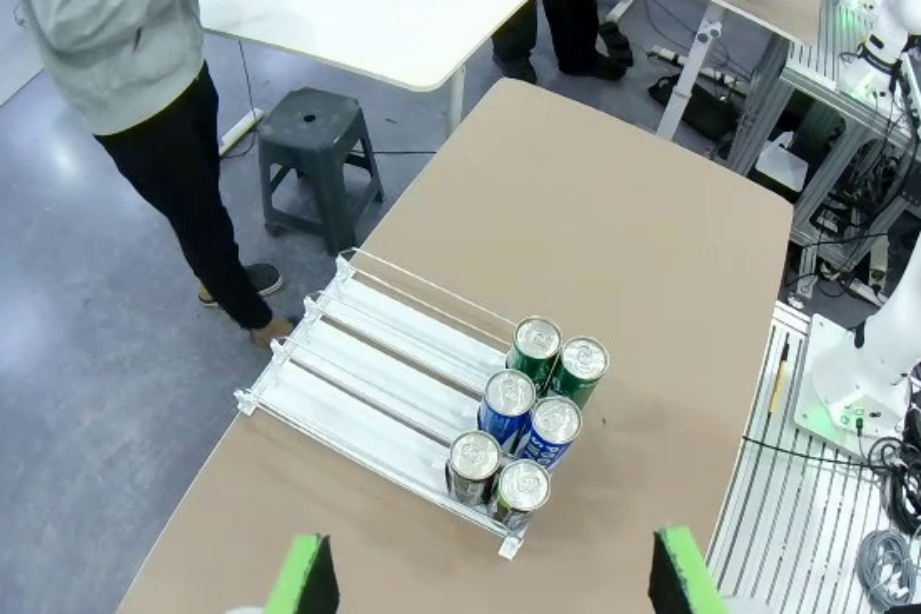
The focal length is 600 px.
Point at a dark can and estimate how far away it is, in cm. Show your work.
Position in the image: (471, 468)
Endpoints: (448, 460), (494, 474)
Size in the image = sqrt((494 - 448)^2 + (474 - 460)^2) = 48 px
Physical size: about 4.7 cm
Depth = focal length * physical size / size in the image = 600 * 4.7 / 48 = 58.8 cm
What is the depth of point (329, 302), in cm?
77.9
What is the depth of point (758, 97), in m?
2.094
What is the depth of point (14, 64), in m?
2.261
